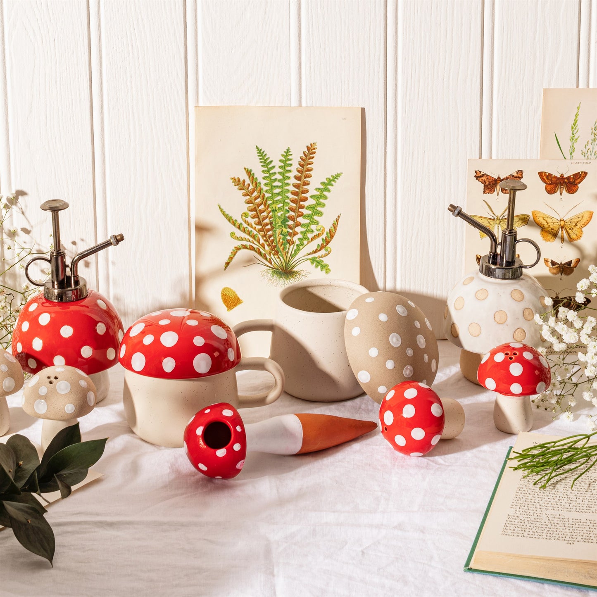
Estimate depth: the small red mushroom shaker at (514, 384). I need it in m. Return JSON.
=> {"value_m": 0.832}
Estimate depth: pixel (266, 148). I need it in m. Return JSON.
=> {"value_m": 0.988}
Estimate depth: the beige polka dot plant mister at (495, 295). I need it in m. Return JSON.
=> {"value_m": 0.912}
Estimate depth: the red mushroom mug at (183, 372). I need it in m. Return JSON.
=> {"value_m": 0.821}
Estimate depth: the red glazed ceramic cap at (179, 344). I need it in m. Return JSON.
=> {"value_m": 0.825}
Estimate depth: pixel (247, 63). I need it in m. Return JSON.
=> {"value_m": 0.970}
